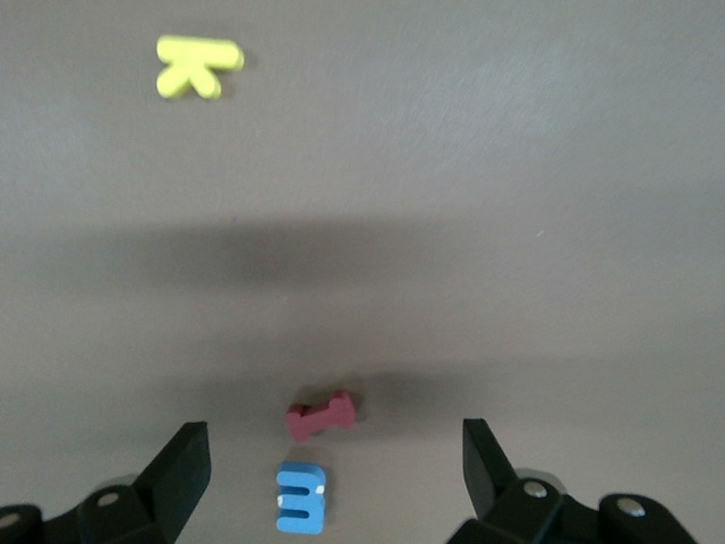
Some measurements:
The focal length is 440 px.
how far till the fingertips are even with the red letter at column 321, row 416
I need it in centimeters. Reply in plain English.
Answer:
Ignoring sideways offset, the red letter at column 321, row 416 is ahead of the fingertips along the tool axis by 4.4 centimeters.
